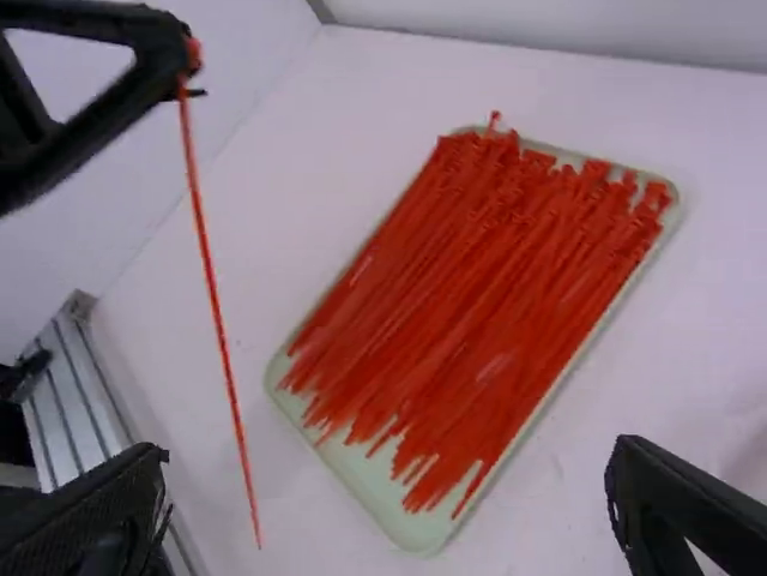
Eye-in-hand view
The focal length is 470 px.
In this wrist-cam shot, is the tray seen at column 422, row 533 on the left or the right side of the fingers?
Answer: right
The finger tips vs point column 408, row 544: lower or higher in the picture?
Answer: higher
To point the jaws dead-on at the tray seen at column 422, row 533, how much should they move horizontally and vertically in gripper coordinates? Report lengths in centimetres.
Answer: right by 2.8 centimetres, then down by 25.8 centimetres
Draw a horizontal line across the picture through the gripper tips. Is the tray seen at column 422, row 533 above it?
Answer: no
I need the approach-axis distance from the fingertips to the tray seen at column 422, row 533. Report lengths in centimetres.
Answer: about 17.9 centimetres
